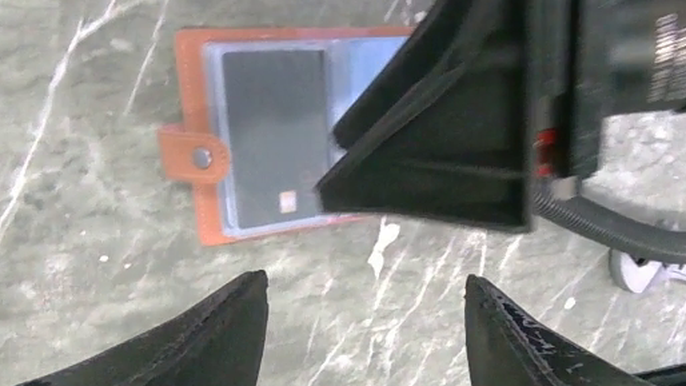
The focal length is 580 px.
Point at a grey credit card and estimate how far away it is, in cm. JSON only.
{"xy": [278, 130], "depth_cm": 28.7}
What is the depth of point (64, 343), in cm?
27.3
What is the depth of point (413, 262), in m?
0.361
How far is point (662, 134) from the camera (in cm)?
44.9
